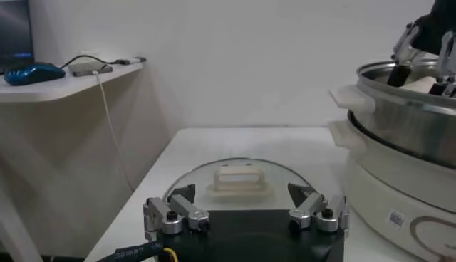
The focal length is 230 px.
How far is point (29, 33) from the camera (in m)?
0.664
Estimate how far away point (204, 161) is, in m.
0.558
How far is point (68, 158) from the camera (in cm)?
86.3
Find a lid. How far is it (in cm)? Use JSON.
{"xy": [239, 184], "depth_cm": 40.7}
